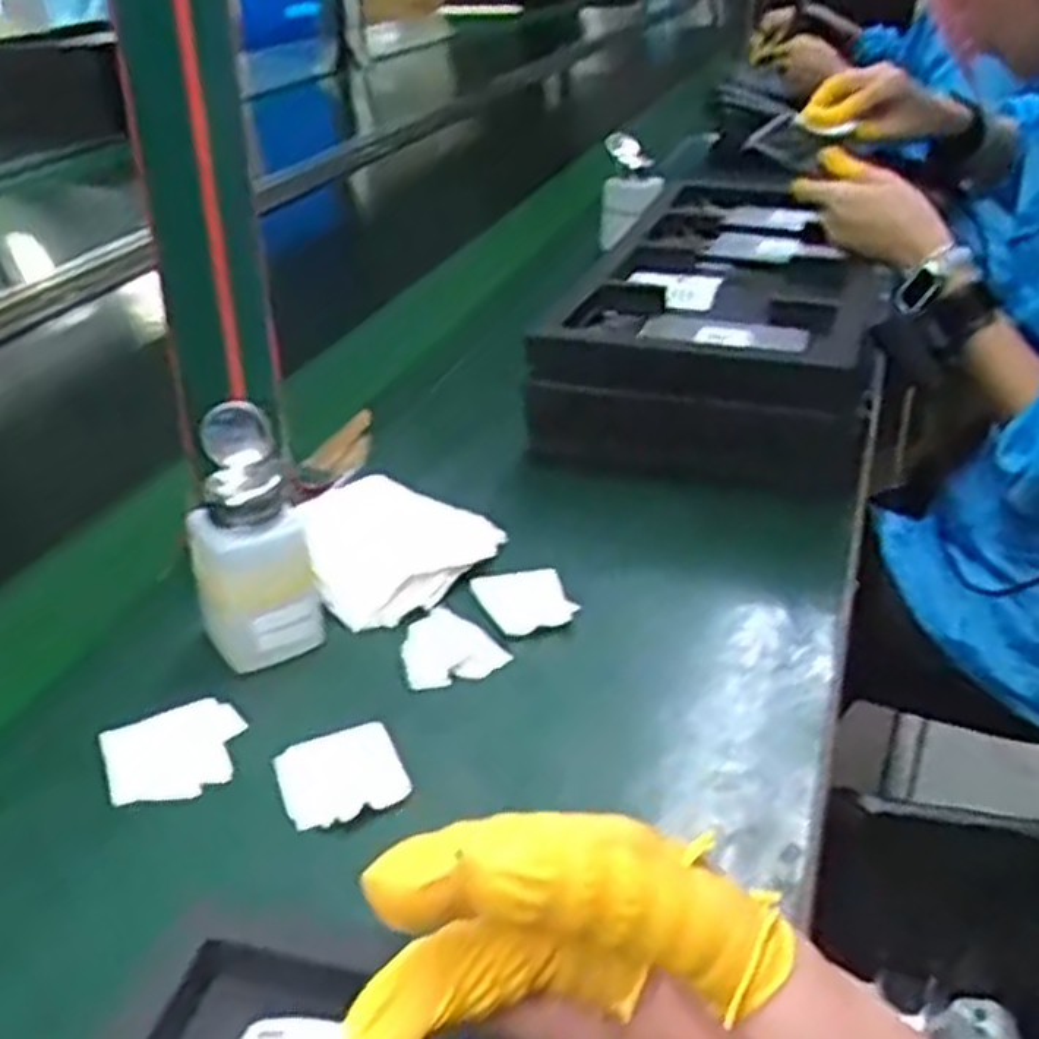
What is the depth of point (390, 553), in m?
0.663
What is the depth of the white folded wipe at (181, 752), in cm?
53.8
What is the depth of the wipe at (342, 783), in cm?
51.7
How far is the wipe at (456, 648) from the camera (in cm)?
60.2
